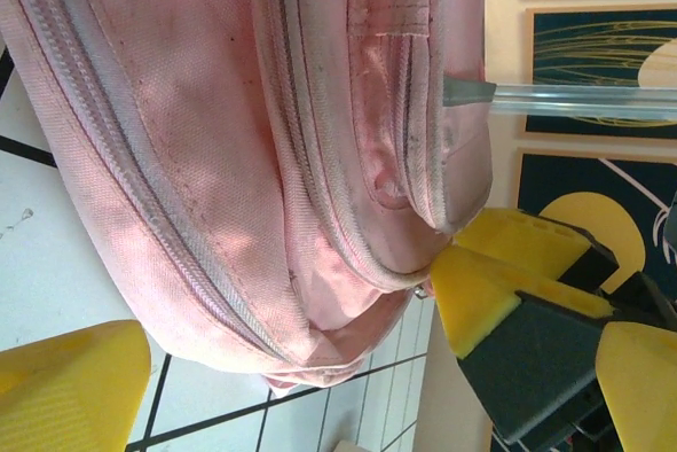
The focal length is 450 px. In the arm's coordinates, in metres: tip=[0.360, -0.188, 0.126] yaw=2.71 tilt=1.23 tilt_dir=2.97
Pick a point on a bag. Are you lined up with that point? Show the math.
Bag: pixel (270, 171)
Where the gripper would land if lowered straight down: (7, 266)
Error right in the image ≈ 0.038 m
Error up in the image ≈ 0.026 m
Image right, in the arm's axes = (cos(yaw), sin(yaw)) = (cos(2.71), sin(2.71)) = (-0.908, 0.418)
Image up, in the arm's axes = (-sin(yaw), cos(yaw)) = (-0.418, -0.908)
Move = error right × image right + error up × image up = 0.038 × (-0.908, 0.418) + 0.026 × (-0.418, -0.908) = (-0.045, -0.008) m
Target = tip + move = (0.360, -0.188) + (-0.045, -0.008) = (0.315, -0.196) m
Distance to move = √((-0.045)² + (-0.008)²) = 0.046 m
Lined up (within 0.02 m)? 0.046 ≥ 0.02, so no
